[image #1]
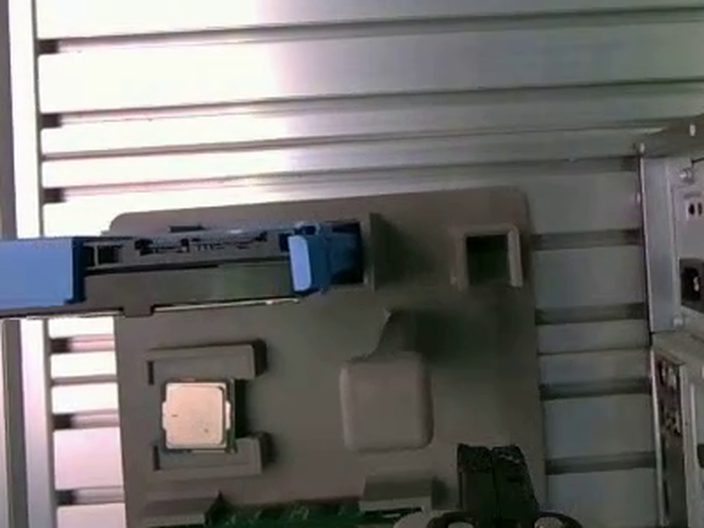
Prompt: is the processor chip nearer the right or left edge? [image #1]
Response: left

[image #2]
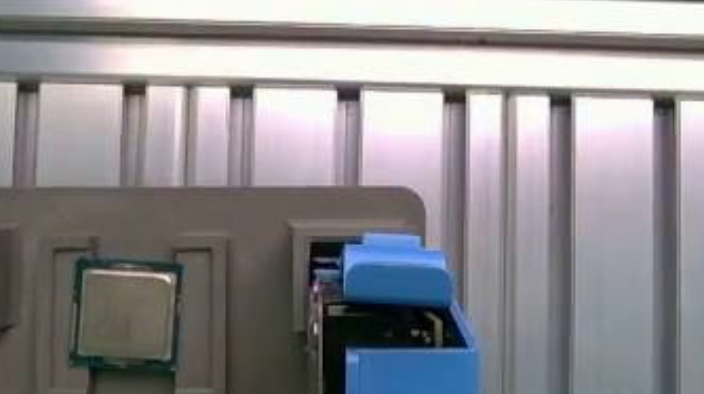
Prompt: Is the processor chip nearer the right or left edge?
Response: left

